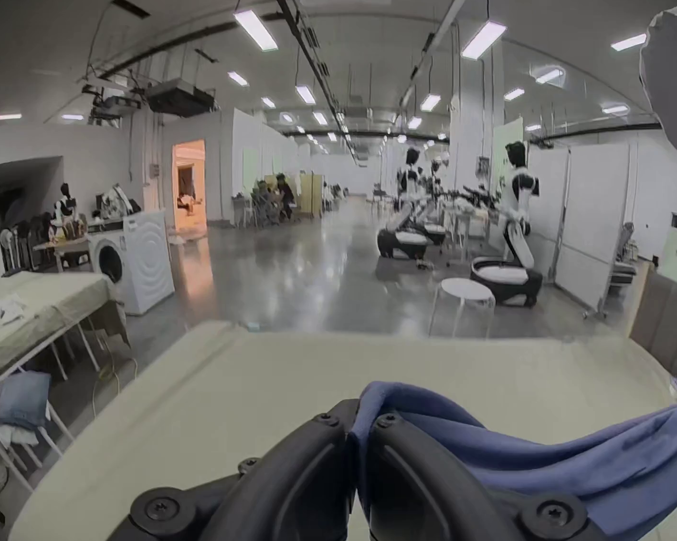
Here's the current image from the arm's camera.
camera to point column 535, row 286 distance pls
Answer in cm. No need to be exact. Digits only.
213

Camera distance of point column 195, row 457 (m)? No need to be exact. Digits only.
0.43

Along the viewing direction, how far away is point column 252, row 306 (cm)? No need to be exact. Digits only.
235

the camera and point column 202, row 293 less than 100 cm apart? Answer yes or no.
No

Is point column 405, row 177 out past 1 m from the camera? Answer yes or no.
Yes

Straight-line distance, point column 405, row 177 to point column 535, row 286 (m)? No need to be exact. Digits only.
2.22

